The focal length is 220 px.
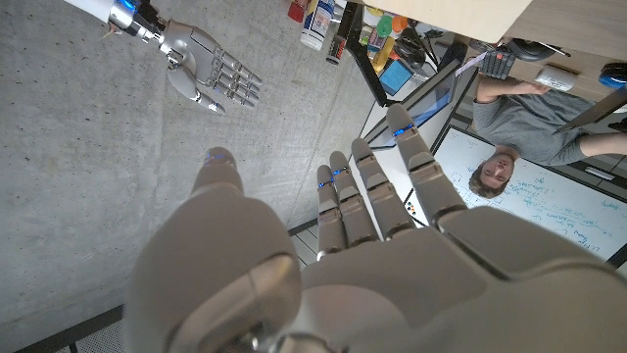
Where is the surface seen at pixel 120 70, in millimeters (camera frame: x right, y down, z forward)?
(-663, -369, 743)

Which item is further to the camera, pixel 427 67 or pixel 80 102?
pixel 427 67

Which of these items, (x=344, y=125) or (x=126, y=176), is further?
(x=344, y=125)

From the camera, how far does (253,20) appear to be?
0.988m

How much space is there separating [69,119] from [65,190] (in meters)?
0.251

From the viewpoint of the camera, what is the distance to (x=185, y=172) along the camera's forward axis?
1098mm

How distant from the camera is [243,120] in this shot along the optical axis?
1.207 meters

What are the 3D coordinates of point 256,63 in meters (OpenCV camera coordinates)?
(-0.295, -0.576, 1.097)

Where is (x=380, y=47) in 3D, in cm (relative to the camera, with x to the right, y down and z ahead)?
(35.7, -69.3, 117.2)

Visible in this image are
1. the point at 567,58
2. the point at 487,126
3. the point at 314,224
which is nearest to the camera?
the point at 567,58

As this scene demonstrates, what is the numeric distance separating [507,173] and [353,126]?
1.289 metres

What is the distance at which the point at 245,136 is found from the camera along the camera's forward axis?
127.0 cm

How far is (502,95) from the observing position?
4.104 feet

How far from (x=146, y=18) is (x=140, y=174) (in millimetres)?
783

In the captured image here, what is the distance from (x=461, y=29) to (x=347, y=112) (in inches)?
72.70

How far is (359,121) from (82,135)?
202.8 centimetres

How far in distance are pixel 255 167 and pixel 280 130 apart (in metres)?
0.281

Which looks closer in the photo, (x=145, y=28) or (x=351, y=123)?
(x=145, y=28)

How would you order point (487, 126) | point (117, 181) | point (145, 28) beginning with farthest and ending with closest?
1. point (487, 126)
2. point (117, 181)
3. point (145, 28)

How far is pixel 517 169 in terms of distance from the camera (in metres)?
1.553

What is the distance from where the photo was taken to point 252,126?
1269 millimetres

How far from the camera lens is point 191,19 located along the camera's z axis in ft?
2.689

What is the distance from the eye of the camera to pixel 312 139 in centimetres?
178.5
